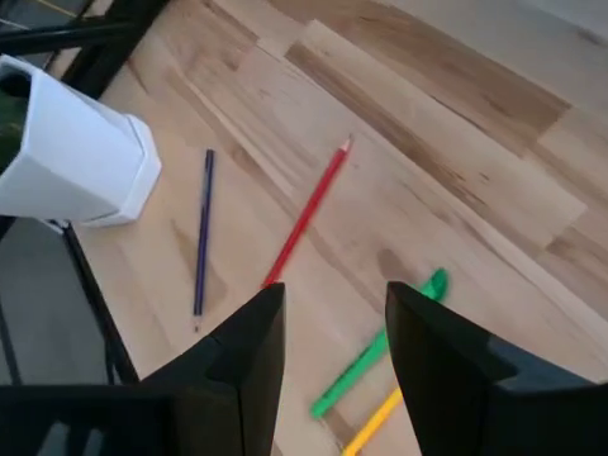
The green marker located at (348, 375) sits 285 mm from the camera.
To aim directly at the green marker located at (348, 375), the end effector must shift, in its own camera frame, down.
To line the gripper up with the green marker located at (348, 375), it needs to move 22 mm to the right.
